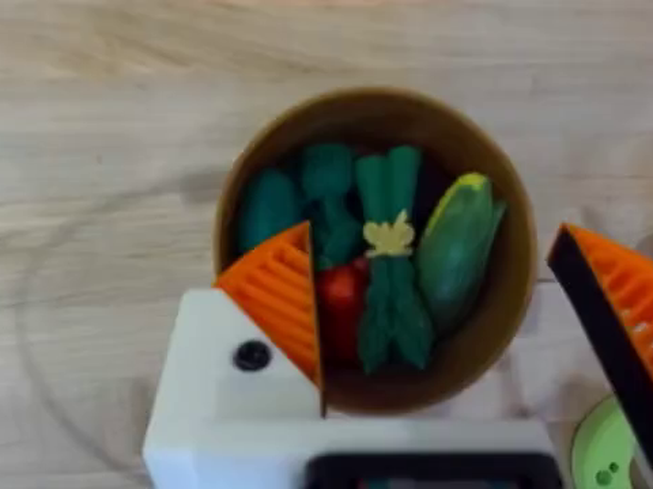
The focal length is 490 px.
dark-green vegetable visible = True.
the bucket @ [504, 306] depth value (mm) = 232
